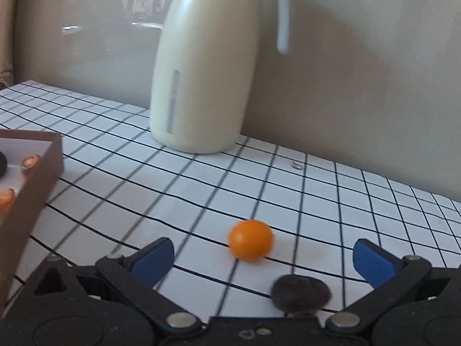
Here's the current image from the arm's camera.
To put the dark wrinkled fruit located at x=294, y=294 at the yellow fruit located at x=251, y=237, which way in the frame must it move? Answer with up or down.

Up.

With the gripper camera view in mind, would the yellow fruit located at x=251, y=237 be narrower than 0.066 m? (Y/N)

Y.

